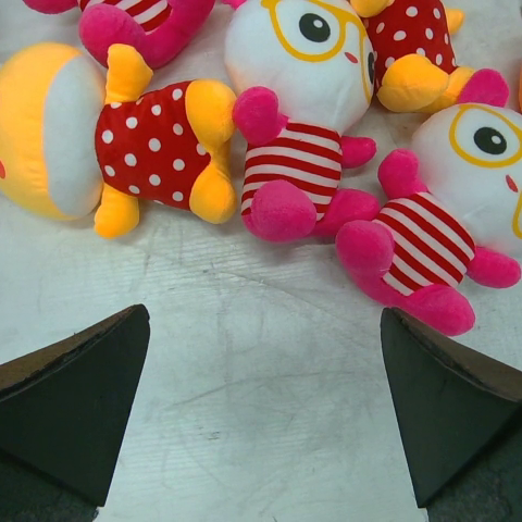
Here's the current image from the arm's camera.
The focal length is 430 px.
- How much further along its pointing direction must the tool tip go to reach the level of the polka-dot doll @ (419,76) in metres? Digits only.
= 0.204
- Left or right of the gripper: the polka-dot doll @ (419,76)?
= right
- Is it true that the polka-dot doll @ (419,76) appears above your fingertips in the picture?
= yes
